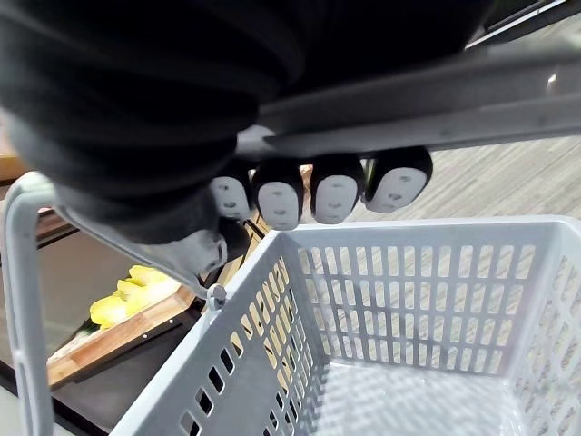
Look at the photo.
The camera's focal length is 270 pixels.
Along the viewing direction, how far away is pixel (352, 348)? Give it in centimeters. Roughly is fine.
34 cm.

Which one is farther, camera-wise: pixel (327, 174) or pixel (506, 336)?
Pixel (506, 336).

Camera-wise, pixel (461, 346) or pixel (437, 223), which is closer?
Pixel (437, 223).

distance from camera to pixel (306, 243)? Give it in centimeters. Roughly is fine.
29 cm.

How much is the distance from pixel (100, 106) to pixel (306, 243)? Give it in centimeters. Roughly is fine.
25 cm.

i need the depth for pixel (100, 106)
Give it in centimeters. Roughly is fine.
5 cm.

